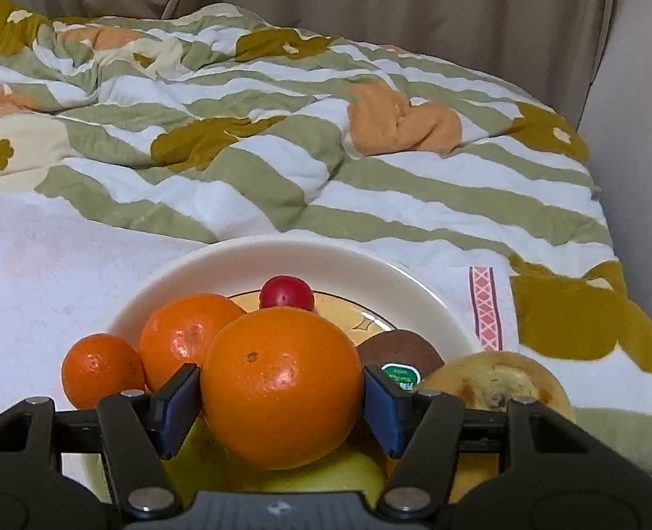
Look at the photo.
The range from the camera to the brownish apple @ [500, 383] is 133 mm.
The depth of the cream bowl @ [213, 266] is 237 mm.
Seen from the camera, the larger mandarin @ [187, 339] lies at a depth of 181 mm.
The distance between the lens and the small mandarin @ [103, 370] is 155 mm.
The range from the camera to the kiwi @ [401, 357] is 189 mm.
The cherry tomato @ [287, 293] has a depth from the camera of 228 mm.
